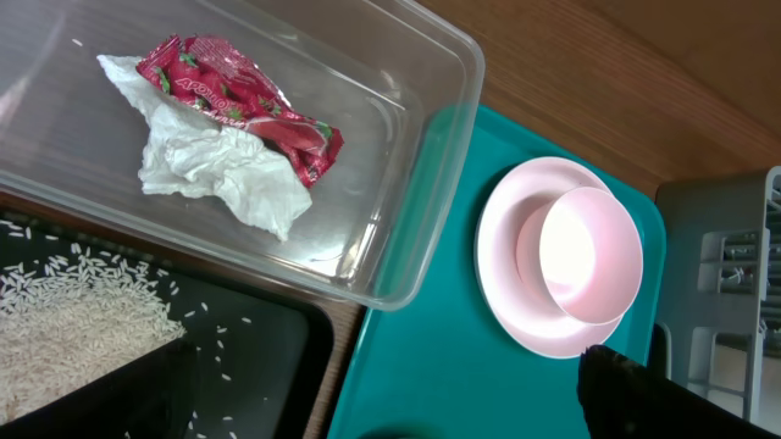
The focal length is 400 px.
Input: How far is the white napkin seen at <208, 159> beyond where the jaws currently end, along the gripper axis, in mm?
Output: 176 millimeters
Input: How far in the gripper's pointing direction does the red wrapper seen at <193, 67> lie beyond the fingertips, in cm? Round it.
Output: 20 centimeters
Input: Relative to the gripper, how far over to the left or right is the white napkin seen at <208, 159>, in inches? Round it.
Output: 5 inches to the left
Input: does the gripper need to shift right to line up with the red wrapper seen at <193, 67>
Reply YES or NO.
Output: NO
